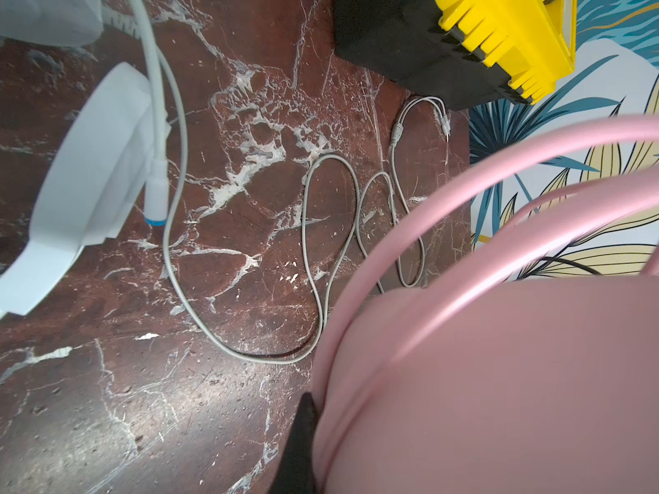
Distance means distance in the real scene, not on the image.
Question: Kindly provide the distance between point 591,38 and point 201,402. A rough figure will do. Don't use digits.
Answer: Seven hundred eighty-seven millimetres.

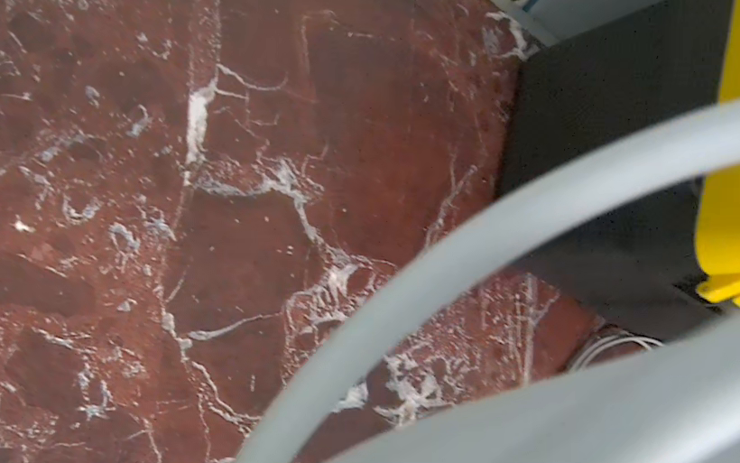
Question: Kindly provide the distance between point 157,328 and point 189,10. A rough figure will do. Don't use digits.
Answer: One hundred fifty-one millimetres.

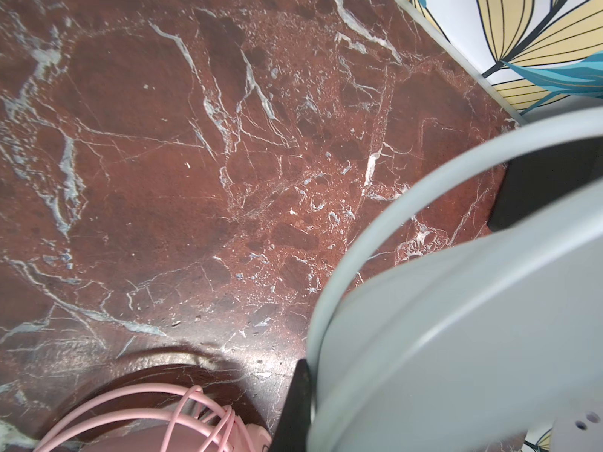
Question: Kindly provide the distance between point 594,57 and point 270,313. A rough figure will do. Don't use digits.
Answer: Four hundred fifty-seven millimetres.

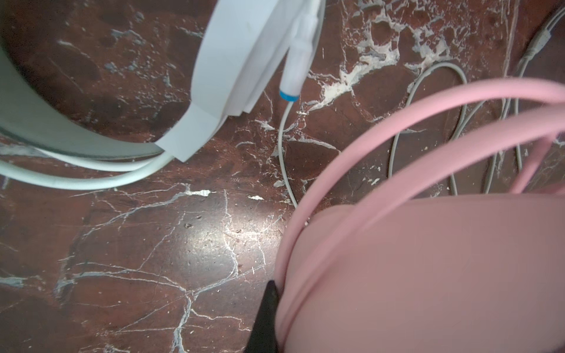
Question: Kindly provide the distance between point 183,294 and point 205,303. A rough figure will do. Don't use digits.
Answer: Twenty-six millimetres.

